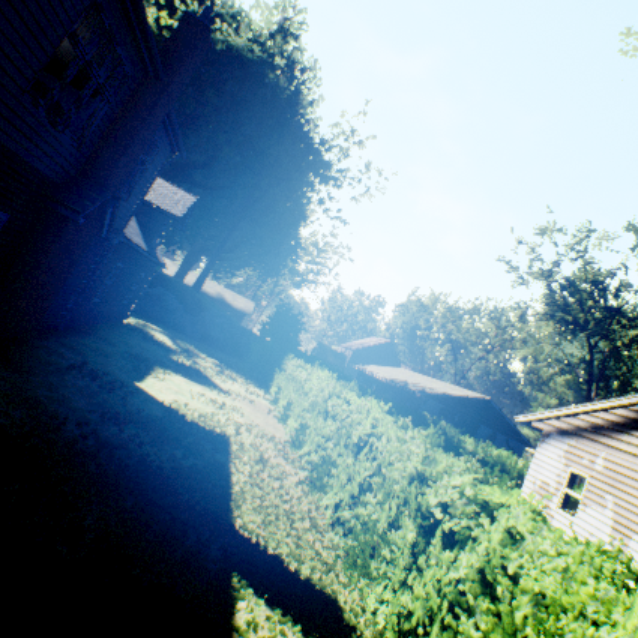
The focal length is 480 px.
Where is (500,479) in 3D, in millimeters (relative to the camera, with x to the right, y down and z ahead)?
(3111, 2665, 8238)

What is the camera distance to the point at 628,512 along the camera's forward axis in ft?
47.9

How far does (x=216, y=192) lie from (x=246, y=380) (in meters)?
35.6

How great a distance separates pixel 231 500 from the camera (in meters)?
9.10

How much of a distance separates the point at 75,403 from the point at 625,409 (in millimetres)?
16454

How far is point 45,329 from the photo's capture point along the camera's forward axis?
15106mm

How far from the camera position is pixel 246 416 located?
56.5 feet

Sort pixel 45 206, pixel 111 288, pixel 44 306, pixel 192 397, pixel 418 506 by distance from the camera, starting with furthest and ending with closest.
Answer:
pixel 111 288 > pixel 192 397 > pixel 44 306 > pixel 45 206 > pixel 418 506

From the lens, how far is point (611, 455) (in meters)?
15.9

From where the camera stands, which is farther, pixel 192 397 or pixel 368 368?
pixel 368 368

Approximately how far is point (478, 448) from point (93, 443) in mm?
28267

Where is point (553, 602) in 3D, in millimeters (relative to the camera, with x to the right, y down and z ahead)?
(2221, 2623, 4656)

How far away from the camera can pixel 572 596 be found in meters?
4.33

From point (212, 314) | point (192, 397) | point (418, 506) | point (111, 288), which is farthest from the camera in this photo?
point (212, 314)

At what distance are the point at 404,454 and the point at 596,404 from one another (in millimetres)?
11683

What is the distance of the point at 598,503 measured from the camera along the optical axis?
1576 cm

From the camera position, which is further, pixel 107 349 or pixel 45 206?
pixel 107 349

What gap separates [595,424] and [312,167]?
101 ft

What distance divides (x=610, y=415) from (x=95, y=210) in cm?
1737

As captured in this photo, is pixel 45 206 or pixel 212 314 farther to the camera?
pixel 212 314

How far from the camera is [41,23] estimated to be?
6.96 metres

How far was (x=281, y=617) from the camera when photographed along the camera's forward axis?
6.23m

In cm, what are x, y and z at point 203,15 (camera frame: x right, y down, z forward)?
(-283, -751, 1138)
